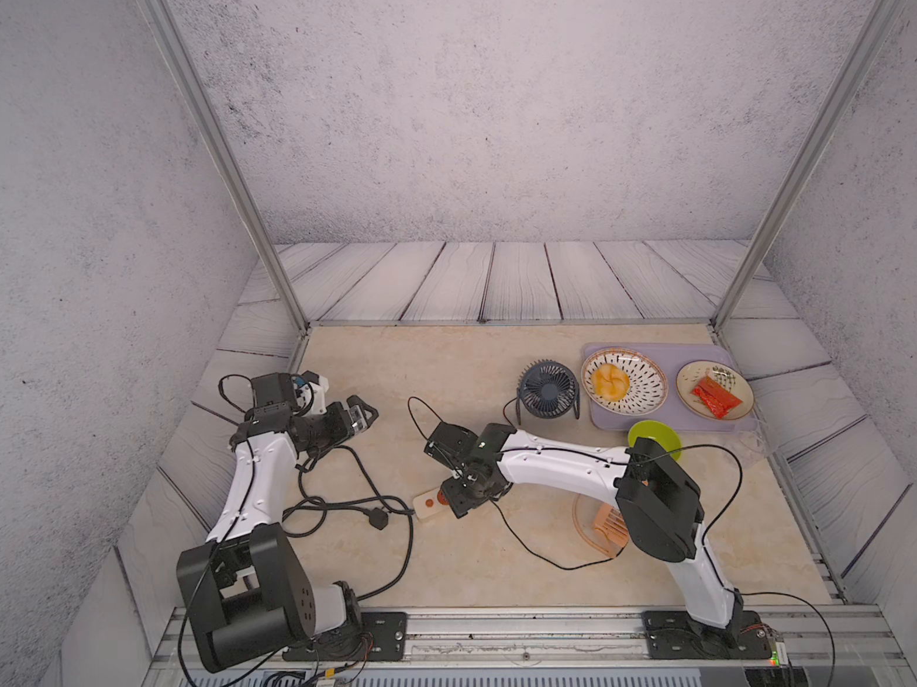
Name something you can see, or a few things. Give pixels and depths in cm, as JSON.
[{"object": "dark grey desk fan", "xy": [559, 377], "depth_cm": 97.0}, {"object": "beige plate with leaf pattern", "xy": [716, 389], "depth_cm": 106.0}, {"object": "red snack packet", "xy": [707, 392], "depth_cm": 104.2}, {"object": "knotted bread roll", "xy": [610, 382], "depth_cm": 104.9}, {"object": "lilac plastic tray", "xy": [674, 357], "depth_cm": 112.0}]
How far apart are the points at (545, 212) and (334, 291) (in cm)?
59.6
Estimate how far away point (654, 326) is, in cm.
123.8
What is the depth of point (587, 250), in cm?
109.3
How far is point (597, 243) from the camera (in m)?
1.08
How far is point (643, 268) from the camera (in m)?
1.14
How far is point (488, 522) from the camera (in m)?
0.87
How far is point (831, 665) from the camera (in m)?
0.70
